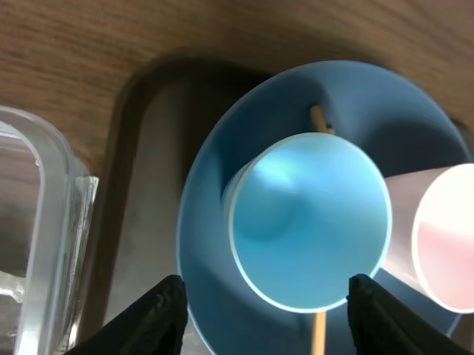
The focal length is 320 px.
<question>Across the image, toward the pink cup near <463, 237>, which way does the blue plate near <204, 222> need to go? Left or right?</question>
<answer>right</answer>
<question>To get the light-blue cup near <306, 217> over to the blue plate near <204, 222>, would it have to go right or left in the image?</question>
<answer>left</answer>
